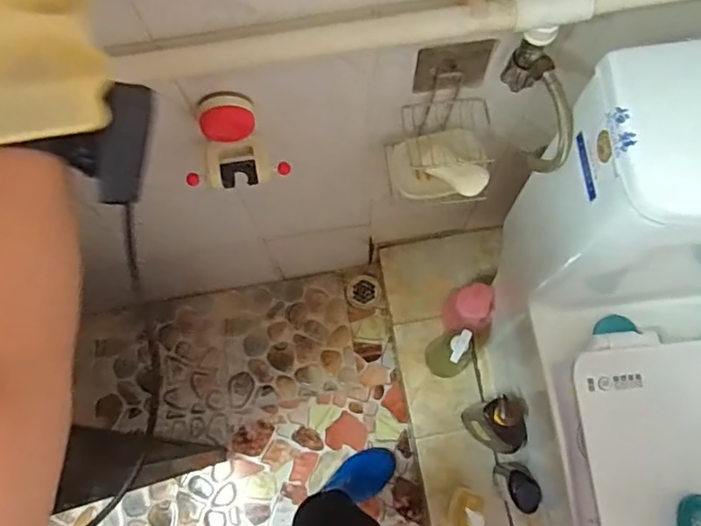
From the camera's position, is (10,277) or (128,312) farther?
(128,312)

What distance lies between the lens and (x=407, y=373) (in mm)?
1200

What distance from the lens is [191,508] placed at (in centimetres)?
126.2

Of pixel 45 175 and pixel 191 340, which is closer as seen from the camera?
pixel 45 175

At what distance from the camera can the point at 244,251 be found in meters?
1.17

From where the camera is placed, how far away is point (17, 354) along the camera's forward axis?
29.0 centimetres

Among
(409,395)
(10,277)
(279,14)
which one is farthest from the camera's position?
(409,395)

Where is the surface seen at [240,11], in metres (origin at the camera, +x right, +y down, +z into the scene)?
(-0.092, -0.211, 0.500)

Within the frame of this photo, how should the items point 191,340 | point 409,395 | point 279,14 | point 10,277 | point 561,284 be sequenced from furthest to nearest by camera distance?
point 191,340 > point 409,395 > point 561,284 > point 279,14 > point 10,277

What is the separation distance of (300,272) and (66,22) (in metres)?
1.09

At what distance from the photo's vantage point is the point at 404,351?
1213 millimetres

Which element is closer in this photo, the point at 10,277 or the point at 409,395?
the point at 10,277

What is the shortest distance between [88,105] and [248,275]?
954mm

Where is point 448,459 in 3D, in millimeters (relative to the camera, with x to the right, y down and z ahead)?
(198, 398, 1153)

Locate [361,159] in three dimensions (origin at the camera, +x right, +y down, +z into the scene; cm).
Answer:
(1.6, -14.9, 84.7)

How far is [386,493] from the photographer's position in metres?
1.25

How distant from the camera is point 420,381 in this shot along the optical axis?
3.893 ft

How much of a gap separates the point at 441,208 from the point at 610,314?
0.43 meters

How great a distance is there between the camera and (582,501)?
2.447ft

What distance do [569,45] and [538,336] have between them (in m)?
0.39

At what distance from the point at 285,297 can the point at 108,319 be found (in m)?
0.39

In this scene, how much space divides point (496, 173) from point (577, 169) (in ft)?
1.62

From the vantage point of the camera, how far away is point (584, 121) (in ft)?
1.84
